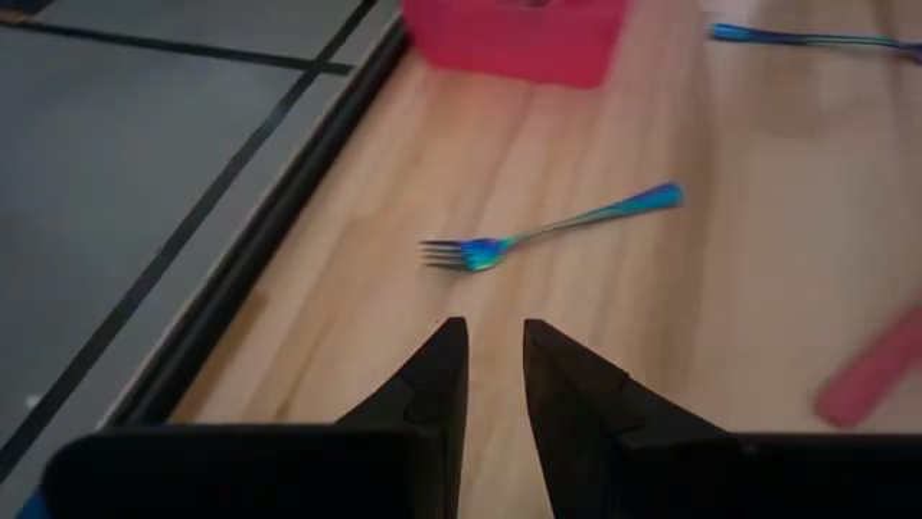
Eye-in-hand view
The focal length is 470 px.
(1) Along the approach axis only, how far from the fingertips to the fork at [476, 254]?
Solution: Looks like 187 millimetres.
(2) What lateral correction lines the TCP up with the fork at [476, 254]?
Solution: From here, 3 millimetres left.
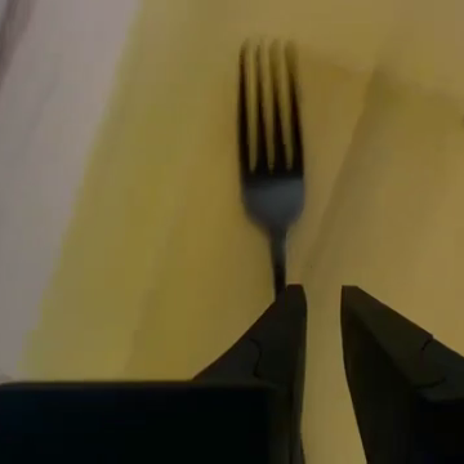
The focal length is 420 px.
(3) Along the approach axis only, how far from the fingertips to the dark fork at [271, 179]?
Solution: Looks like 67 millimetres.
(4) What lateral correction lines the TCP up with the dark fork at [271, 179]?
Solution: From here, 19 millimetres left.
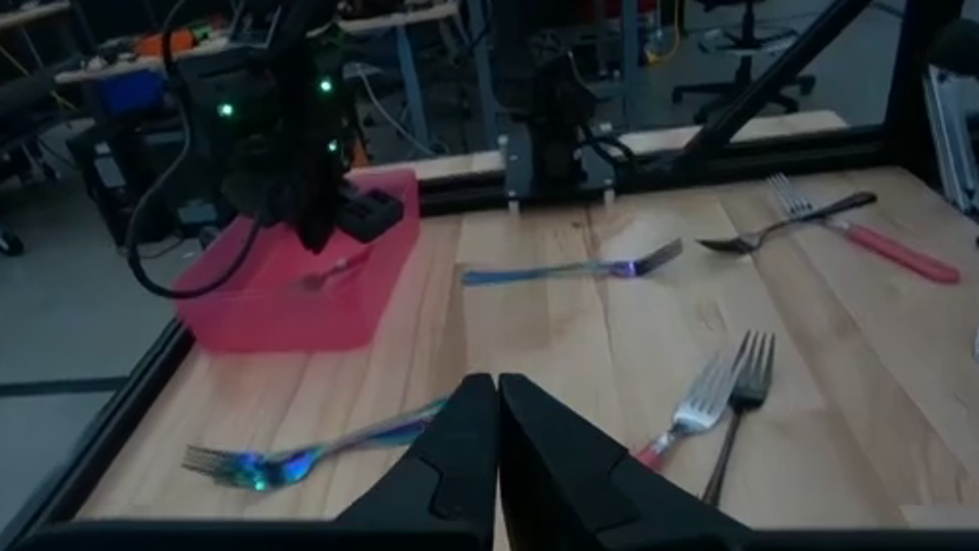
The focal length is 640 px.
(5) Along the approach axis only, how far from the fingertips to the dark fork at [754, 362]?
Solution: Looks like 317 millimetres.
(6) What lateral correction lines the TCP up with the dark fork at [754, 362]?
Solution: From here, 207 millimetres right.
